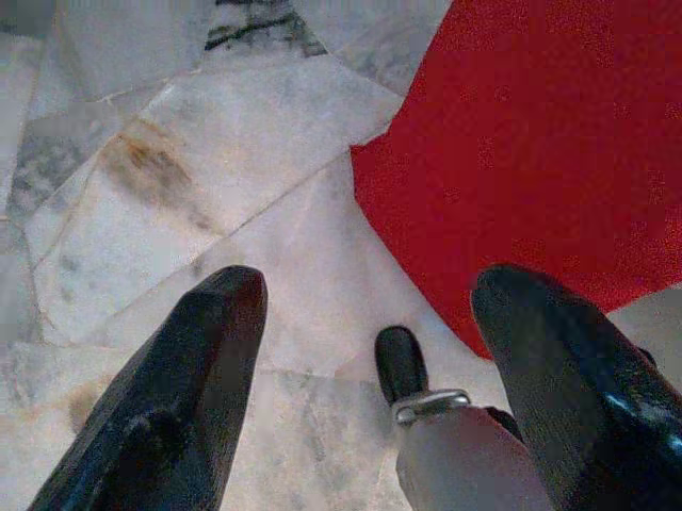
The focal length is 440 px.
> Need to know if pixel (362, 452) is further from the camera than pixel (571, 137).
yes
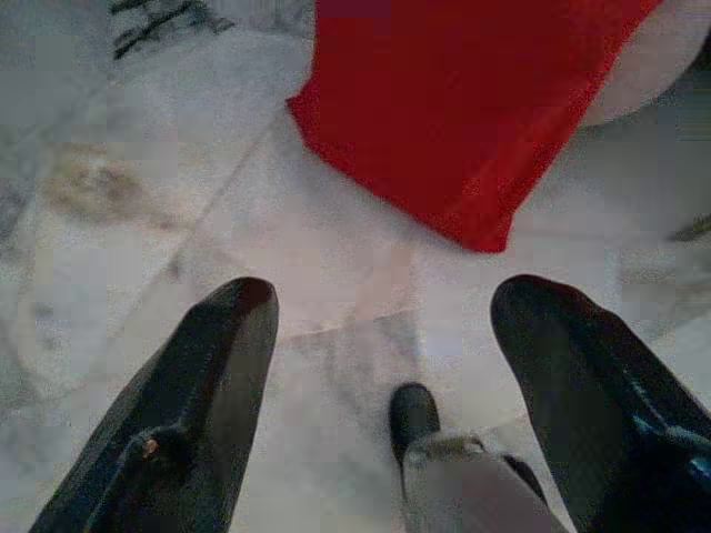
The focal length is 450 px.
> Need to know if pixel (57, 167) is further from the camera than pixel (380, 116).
yes
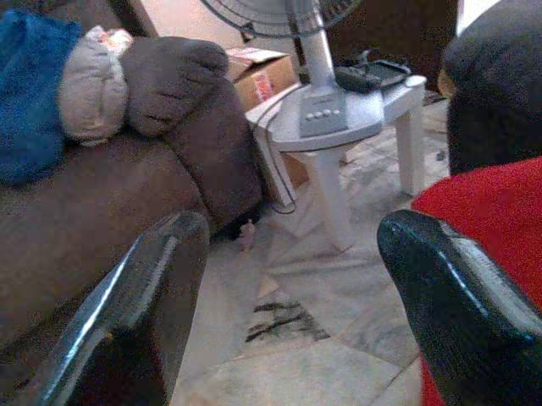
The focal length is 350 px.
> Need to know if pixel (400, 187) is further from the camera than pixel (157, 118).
yes
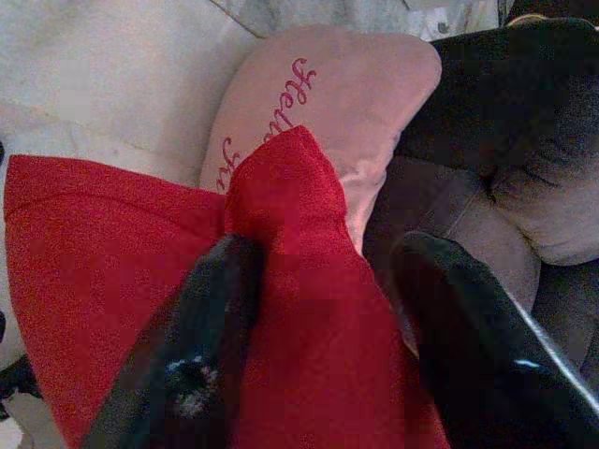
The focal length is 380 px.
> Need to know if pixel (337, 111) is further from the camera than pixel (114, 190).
yes
